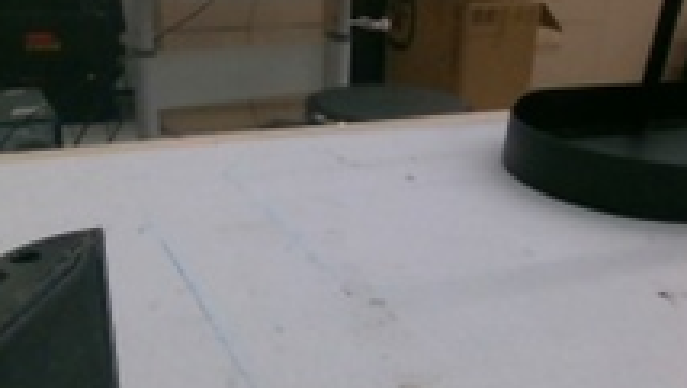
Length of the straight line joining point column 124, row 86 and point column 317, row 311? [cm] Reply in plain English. They're about 219.2 centimeters apart.
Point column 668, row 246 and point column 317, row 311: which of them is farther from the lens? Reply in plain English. Point column 668, row 246, by depth.
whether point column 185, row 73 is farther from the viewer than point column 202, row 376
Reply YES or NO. YES
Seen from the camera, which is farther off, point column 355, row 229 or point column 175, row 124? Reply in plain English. It would be point column 175, row 124.
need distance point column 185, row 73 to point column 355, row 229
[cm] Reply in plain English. Around 174.0 centimeters.
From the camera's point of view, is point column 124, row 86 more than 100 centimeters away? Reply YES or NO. YES
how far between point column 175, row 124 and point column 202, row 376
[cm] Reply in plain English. Roughly 186.1 centimeters in a straight line.
